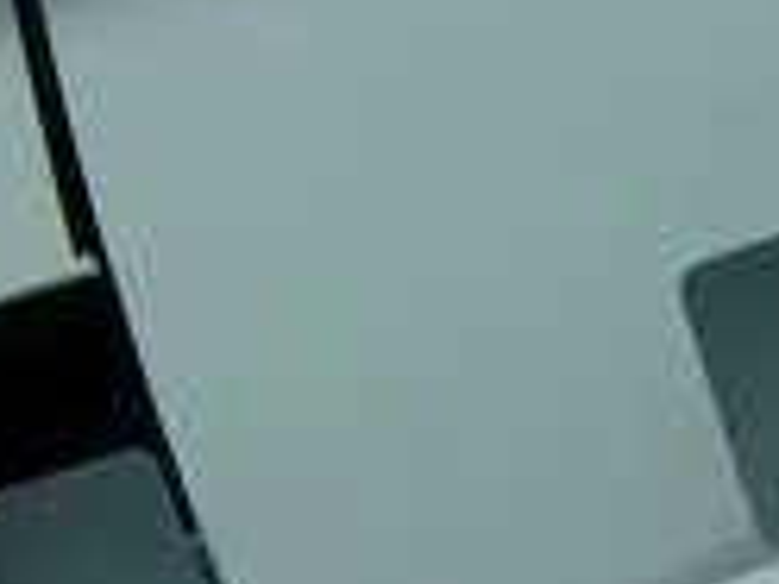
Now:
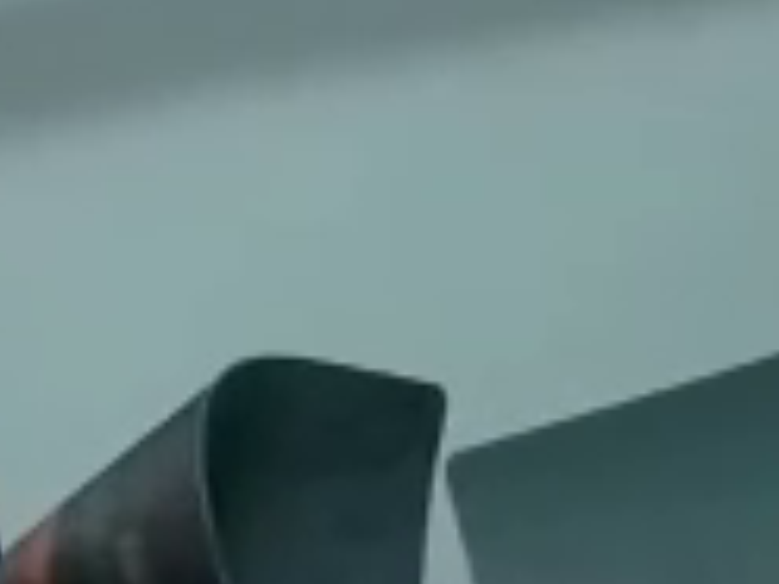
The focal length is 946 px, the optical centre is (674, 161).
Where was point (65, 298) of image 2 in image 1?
[212, 152]
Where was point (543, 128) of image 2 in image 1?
out of view
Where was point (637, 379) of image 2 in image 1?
out of view
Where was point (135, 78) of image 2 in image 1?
out of view
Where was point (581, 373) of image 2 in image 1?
out of view
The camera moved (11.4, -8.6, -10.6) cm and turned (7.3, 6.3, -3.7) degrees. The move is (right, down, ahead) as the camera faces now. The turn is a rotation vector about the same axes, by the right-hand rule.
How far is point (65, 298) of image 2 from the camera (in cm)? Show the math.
In image 1: (212, 152)
Lens distortion: too large to triangulate
Estimated depth ~ 96.4 cm
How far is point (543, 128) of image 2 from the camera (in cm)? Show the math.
In image 1: out of view, so can't triangulate
Estimated depth ~ 117.5 cm
